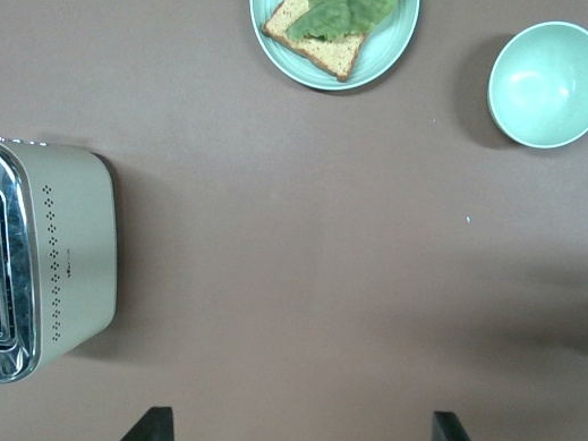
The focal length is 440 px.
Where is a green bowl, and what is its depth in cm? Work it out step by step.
Position in the image: (550, 82)
Edge pixels: (549, 22), (549, 146)
Size in pixels = 146 - 22 = 124 px
True size ≈ 13.4 cm
Distance = focal length · true size / size in pixels = 440 · 13.4 / 124 = 47.5 cm
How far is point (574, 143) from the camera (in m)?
0.552
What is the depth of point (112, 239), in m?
0.573
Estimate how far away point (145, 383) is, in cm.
63.8
